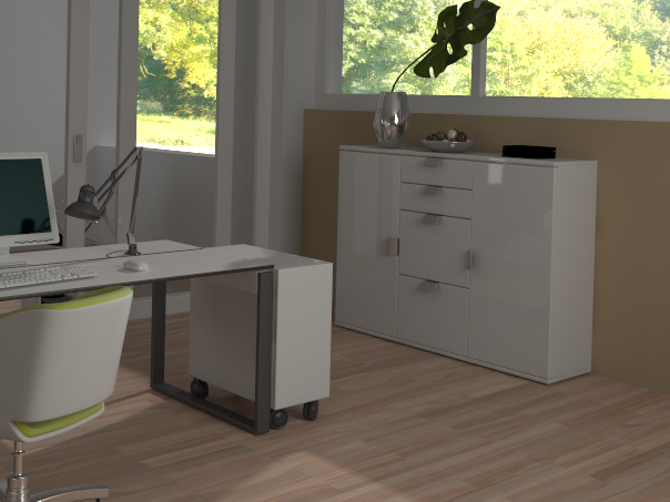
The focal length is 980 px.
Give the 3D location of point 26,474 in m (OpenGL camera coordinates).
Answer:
(-0.91, -0.66, -2.96)

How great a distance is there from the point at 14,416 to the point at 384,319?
3225 millimetres

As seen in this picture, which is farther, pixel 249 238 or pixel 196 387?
pixel 249 238

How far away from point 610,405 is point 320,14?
129 inches

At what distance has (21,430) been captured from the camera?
2.72 metres

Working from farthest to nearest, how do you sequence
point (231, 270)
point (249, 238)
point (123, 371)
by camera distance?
point (249, 238) > point (123, 371) > point (231, 270)

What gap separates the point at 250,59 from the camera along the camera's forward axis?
643 cm

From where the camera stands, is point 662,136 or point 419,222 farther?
point 419,222

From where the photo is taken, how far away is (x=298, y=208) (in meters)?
6.72

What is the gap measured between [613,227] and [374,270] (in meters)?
1.41

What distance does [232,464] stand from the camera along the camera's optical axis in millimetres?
3770

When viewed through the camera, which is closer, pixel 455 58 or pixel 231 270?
pixel 231 270

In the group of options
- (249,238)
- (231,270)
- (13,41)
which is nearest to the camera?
(231,270)

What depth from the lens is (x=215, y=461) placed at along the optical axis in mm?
3796

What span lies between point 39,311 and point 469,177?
2992 millimetres

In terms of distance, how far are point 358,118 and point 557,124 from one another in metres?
1.50

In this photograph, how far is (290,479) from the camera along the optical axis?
3.66 m

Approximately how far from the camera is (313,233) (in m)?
6.67

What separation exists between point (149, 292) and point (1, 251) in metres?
2.15

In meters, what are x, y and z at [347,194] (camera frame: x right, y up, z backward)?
(0.08, 0.34, -5.84)

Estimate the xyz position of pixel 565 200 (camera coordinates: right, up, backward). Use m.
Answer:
(1.13, 0.25, -4.86)

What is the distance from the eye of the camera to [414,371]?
201 inches

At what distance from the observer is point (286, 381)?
162 inches
